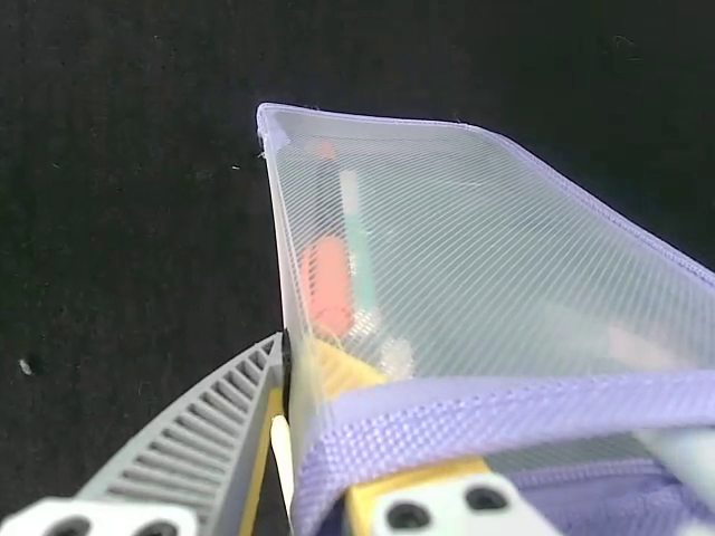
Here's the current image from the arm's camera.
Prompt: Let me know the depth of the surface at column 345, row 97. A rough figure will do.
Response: Approx. 10 in

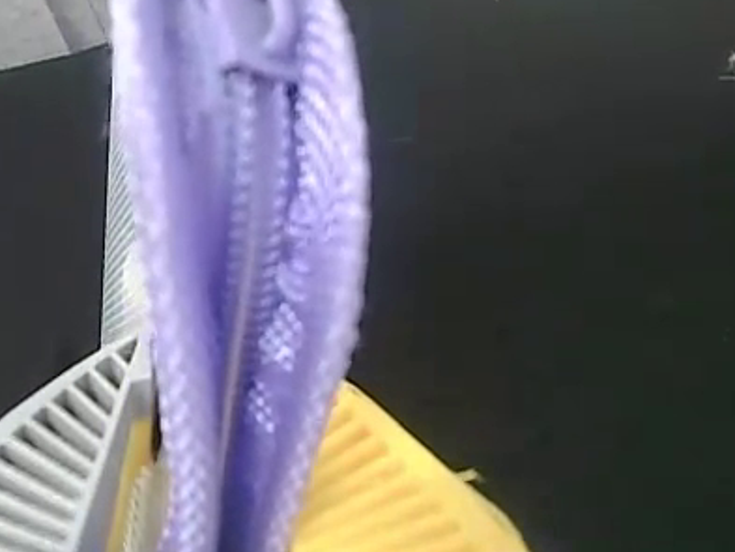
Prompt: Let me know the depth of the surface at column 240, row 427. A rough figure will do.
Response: Approx. 4 in

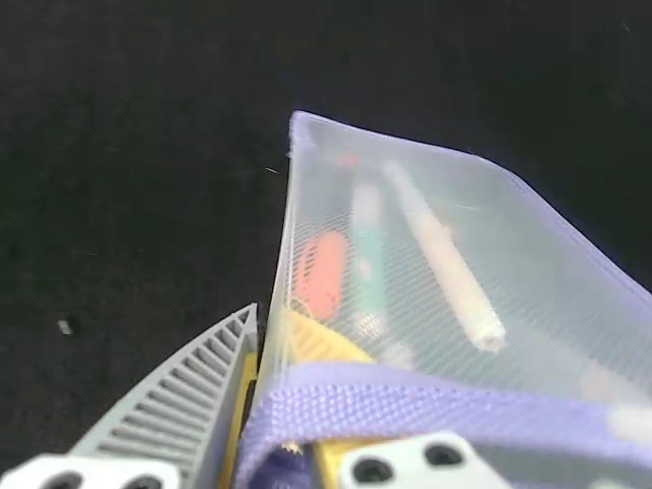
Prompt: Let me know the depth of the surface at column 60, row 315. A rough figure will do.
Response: Approx. 10 in

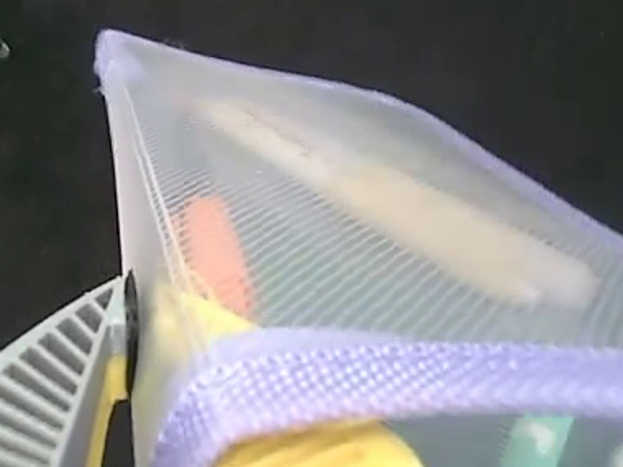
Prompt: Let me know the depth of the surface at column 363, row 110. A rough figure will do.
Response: Approx. 11 in

